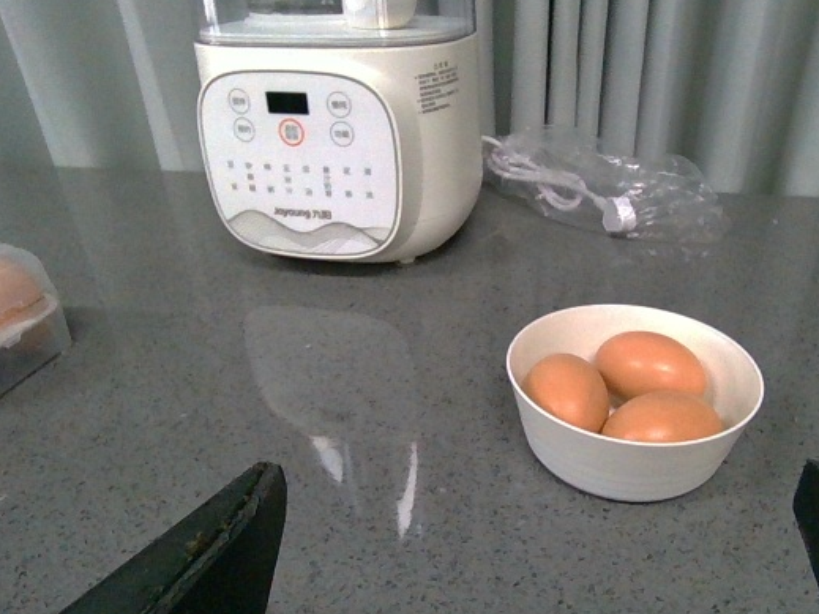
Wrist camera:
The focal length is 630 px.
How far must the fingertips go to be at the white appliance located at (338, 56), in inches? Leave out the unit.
14.9
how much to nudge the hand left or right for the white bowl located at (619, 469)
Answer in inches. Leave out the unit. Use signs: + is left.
-2.0
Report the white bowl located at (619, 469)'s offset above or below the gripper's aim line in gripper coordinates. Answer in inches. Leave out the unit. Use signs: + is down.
4.3
